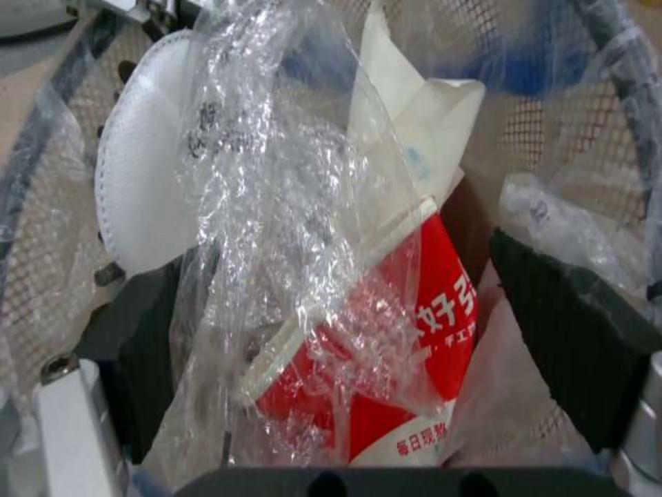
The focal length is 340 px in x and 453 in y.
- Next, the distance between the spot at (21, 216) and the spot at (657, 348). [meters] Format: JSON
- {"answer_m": 0.200}
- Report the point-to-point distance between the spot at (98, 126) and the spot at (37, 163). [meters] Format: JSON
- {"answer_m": 0.026}
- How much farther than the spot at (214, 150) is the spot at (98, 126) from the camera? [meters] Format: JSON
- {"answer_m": 0.031}
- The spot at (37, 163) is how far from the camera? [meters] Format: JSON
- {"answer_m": 0.134}
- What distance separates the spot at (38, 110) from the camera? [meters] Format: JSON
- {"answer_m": 0.138}
